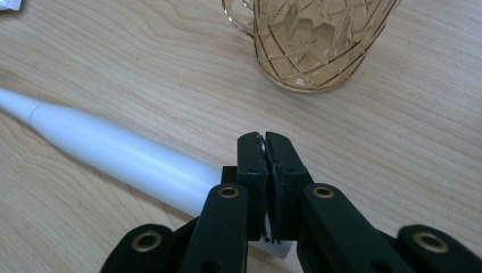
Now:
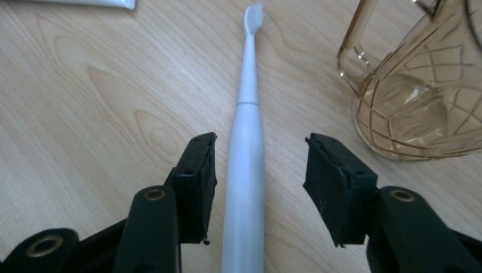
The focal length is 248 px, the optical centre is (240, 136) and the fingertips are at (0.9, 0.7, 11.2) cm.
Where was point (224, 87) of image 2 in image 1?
[117, 61]
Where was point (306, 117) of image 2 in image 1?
[207, 72]
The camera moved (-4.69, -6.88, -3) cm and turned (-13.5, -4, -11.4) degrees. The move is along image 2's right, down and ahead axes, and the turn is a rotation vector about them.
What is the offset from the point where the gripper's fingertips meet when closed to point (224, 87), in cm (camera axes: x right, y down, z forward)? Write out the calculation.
Same point in image 1: (117, 61)
Lens distortion: small
Without the rotation = (117, 61) rotated by (13.5, 4, 11.4) degrees = (149, -29)
Disparity in y = -29 - 87 = -116 px
Pixels from centre = -29 - 136 = -165 px
Depth = (focal length · move down - pixels from centre · move ahead) / disparity = (248 · (-6.88) - (-165) · (-3)) / (-116) = (-1706.24 - 495) / (-116) = -2201.24 / (-116) = 19.0 cm
Right of the camera = (x - centre x) · depth / focal length = (224 - 240) · 19.0 / 248 = -1.2 cm
Down from the camera = (y - centre y) · depth / focal length = (87 - 136) · 19.0 / 248 = -3.8 cm
Offset = (right, down, depth) - fingertips = (-1.2, -3.8, 19.0) - (0.9, 0.7, 11.2) = (-2.1, -4.5, 7.8) cm
Between the fingers? no
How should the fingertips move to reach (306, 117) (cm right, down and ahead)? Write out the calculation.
Same point in image 1: (207, 72)
Lens distortion: small
Without the rotation = (207, 72) rotated by (13.5, 4, 11.4) degrees = (243, 1)
Disparity in y = 1 - 117 = -116 px
Pixels from centre = 1 - 136 = -135 px
Depth = (focal length · move down - pixels from centre · move ahead) / disparity = (248 · (-6.88) - (-135) · (-3)) / (-116) = (-1706.24 - 405) / (-116) = -2111.24 / (-116) = 18.2 cm
Right of the camera = (x - centre x) · depth / focal length = (306 - 240) · 18.2 / 248 = 4.8 cm
Down from the camera = (y - centre y) · depth / focal length = (117 - 136) · 18.2 / 248 = -1.4 cm
Offset = (right, down, depth) - fingertips = (4.8, -1.4, 18.2) - (0.9, 0.7, 11.2) = (3.9, -2.1, 7.0) cm
Between the fingers? no
